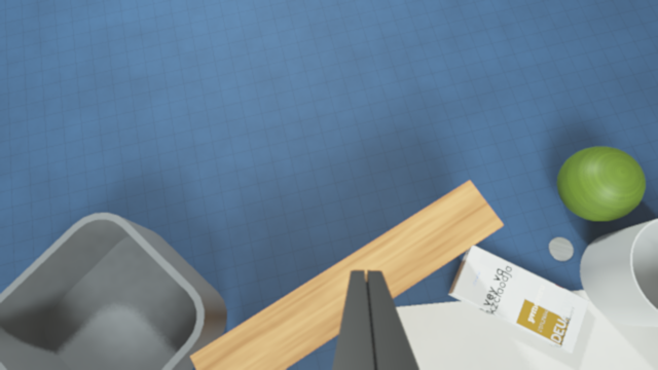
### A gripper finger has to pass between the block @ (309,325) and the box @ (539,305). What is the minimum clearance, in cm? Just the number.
0.9

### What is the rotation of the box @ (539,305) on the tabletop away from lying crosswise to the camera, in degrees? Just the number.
27

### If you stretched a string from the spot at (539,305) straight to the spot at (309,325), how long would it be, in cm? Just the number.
22.0

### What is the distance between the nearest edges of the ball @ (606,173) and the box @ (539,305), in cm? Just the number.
6.5

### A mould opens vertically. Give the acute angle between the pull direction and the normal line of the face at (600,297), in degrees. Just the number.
90

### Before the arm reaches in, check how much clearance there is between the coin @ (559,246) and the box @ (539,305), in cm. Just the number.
2.6

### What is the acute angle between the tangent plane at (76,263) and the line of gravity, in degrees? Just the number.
0

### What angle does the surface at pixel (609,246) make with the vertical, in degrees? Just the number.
1

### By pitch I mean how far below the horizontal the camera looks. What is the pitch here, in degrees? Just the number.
73

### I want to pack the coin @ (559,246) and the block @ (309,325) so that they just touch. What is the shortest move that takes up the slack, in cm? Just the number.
8.7

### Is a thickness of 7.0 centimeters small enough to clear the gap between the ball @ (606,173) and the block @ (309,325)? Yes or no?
yes

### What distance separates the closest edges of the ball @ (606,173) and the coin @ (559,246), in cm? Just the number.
2.5

